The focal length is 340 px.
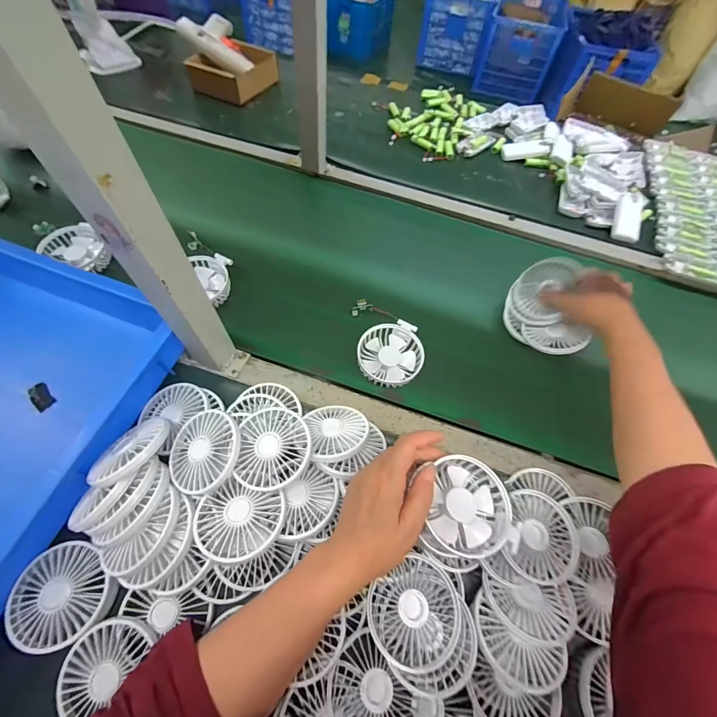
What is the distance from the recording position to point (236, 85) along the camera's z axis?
0.72 meters

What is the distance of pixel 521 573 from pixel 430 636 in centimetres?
11.1

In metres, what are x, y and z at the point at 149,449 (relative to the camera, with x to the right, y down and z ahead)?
(-0.213, 0.093, 0.349)

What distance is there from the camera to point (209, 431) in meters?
0.37

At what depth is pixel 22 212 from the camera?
1.933 feet

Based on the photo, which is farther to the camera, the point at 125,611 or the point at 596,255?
the point at 596,255

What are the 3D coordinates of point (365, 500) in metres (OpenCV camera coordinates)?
(0.006, 0.127, 0.305)

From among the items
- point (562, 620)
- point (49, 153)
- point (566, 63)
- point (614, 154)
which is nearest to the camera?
point (49, 153)

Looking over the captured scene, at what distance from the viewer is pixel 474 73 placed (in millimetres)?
2200

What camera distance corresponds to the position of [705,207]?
0.68 metres

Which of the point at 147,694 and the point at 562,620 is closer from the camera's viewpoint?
the point at 147,694

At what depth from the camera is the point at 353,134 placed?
28.45 inches

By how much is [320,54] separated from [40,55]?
0.46m

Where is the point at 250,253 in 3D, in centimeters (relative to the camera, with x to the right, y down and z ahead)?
(-17.3, -16.9, 55.0)

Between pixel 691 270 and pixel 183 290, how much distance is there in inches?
31.22

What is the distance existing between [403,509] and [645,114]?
1.43 metres

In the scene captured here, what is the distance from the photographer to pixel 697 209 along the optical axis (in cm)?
67.1

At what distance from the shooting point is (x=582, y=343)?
458 mm

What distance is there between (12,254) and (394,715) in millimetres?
686

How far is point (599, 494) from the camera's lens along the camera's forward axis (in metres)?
0.41

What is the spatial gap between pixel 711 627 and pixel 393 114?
920 millimetres

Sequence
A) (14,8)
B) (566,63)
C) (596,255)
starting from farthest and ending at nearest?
1. (566,63)
2. (596,255)
3. (14,8)

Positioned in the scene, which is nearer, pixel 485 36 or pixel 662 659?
pixel 662 659
